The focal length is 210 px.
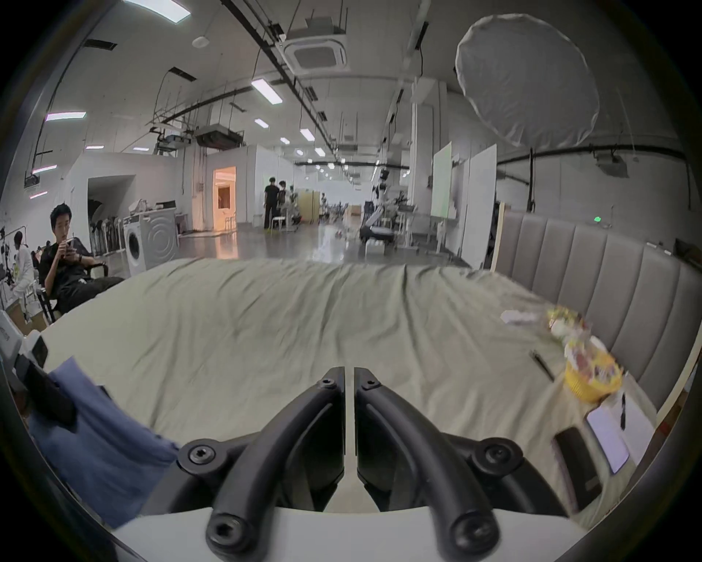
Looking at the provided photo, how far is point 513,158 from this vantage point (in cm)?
571.8

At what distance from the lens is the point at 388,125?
607.8cm

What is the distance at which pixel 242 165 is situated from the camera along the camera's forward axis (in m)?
5.843

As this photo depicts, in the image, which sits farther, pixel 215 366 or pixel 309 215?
pixel 309 215

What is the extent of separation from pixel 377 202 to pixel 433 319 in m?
3.892

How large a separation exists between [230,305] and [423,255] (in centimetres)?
350.7

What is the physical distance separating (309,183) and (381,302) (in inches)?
298.23

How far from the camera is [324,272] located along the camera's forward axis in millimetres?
844

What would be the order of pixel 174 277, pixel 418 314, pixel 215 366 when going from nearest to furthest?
pixel 215 366, pixel 418 314, pixel 174 277

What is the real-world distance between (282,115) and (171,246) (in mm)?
6538

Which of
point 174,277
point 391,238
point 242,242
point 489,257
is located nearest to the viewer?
point 174,277

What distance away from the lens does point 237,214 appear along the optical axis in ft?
20.875

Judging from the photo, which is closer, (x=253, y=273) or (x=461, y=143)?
(x=253, y=273)

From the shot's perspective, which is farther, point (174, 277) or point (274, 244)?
point (274, 244)

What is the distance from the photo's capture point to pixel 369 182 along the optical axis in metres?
6.963

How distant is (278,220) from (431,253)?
13.680 ft

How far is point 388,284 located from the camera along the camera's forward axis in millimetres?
734

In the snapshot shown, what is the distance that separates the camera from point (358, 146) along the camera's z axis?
22.648ft

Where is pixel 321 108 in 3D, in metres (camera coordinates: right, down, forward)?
(-1.096, -6.333, 5.869)

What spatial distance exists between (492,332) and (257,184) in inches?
298.05

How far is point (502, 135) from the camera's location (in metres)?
0.778

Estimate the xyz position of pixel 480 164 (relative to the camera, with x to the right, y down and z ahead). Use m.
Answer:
(1.869, -1.687, 2.314)

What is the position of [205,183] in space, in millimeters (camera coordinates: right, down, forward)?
(-5430, -3629, 5912)
